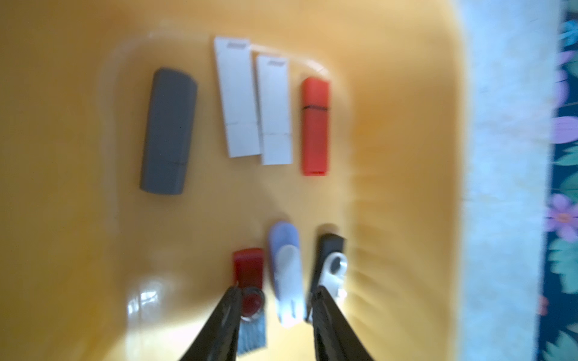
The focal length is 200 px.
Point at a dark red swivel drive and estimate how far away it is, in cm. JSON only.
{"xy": [249, 268], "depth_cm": 11.2}
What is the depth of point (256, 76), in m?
0.11
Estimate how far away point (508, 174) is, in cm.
22.8
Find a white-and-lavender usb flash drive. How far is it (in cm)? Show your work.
Location: (286, 266)
Endpoints: (281, 222), (294, 325)
Apparent size = sqrt((294 - 281)^2 + (325 - 222)^2) = 104 px
Real size: about 5.8 cm
Distance from the camera = focal length * real size / apparent size = 200 * 5.8 / 104 = 11.2 cm
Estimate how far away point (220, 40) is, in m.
0.10
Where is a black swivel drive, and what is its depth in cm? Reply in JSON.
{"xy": [328, 253], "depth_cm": 12.7}
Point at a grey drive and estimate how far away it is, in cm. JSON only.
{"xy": [169, 131], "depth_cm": 9.3}
